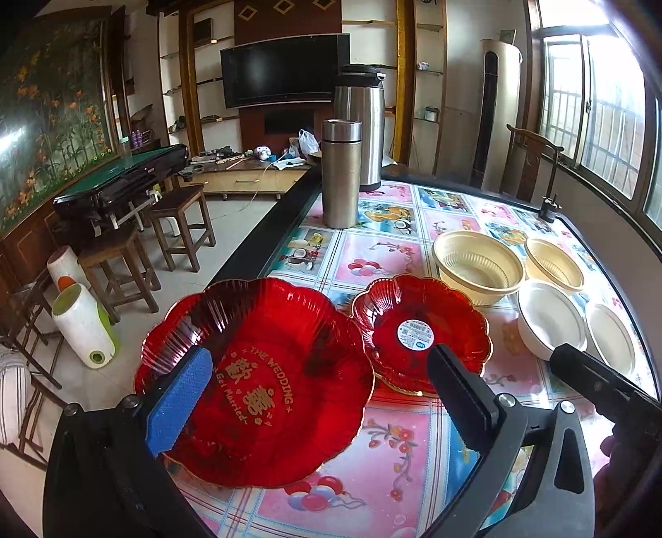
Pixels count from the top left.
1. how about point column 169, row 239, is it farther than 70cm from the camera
yes
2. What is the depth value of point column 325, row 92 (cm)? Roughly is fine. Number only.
188
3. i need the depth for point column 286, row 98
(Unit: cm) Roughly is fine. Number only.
198
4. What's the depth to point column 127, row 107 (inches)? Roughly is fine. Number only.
78
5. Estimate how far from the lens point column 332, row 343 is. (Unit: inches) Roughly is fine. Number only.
10
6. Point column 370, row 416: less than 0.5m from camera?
yes
